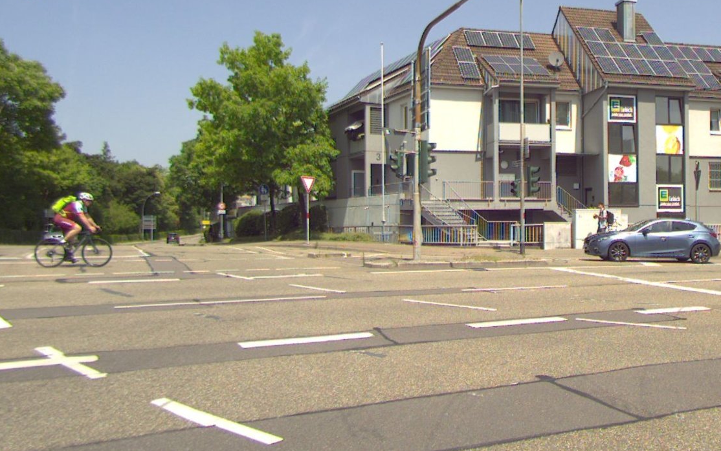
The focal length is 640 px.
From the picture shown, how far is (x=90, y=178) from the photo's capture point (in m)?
82.0

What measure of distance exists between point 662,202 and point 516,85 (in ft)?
31.7

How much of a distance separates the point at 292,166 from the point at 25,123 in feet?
120

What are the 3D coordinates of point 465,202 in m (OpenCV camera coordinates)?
(5.21, -1.11, 30.98)

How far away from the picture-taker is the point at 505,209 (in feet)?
108

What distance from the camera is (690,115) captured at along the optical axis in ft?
111

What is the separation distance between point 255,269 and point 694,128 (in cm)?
2932

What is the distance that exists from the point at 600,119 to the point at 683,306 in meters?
23.3

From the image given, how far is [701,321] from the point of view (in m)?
8.26

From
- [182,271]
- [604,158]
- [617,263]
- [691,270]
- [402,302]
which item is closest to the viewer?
[402,302]

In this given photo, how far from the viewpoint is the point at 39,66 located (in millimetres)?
59511

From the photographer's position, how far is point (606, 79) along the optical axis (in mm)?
30358

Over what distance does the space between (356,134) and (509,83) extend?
9986 mm

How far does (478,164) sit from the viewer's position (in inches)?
1281

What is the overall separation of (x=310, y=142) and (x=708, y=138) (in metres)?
22.5

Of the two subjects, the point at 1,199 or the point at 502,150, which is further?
the point at 1,199

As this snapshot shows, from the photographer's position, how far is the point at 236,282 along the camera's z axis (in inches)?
480

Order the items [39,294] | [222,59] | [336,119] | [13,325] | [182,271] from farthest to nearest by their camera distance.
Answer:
[336,119] > [222,59] > [182,271] > [39,294] > [13,325]

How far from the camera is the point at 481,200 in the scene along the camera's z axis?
3112 cm

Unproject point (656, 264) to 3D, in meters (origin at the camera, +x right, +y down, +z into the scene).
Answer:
(8.21, 1.06, 16.74)

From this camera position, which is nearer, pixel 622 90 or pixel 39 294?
pixel 39 294

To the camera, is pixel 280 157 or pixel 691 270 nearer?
pixel 691 270

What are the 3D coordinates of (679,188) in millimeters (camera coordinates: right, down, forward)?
(16729, -1857, 31422)
